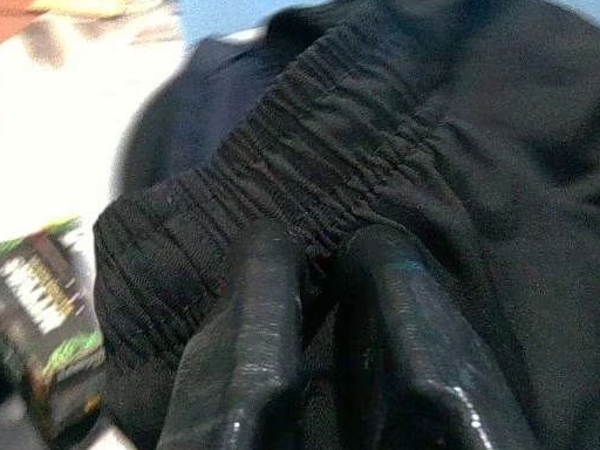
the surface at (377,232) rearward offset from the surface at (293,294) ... 2.5cm.
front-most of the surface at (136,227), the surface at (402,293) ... The surface at (402,293).
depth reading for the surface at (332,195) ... 11.1cm.
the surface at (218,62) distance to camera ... 23.7cm.
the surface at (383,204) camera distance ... 11.2cm.
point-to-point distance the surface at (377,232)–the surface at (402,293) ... 2.7cm.
